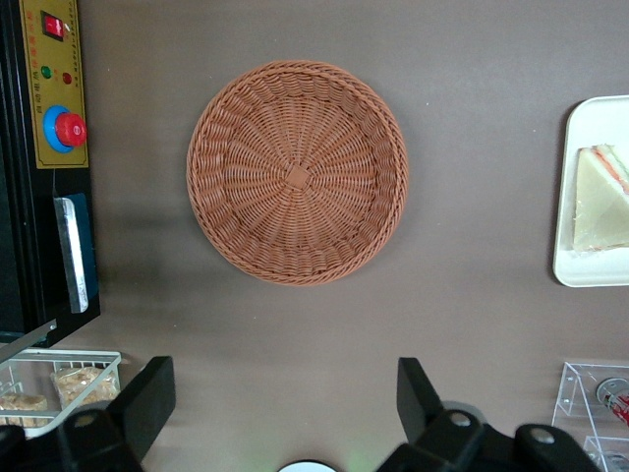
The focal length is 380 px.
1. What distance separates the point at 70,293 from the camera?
That's 19.5 inches.
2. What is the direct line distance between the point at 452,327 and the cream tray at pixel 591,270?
I'd say 8.5 inches.
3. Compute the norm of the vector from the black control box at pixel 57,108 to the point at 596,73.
It comes to 27.2 inches.
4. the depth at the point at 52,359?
I'd say 25.1 inches.
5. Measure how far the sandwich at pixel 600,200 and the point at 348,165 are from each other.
approx 13.2 inches
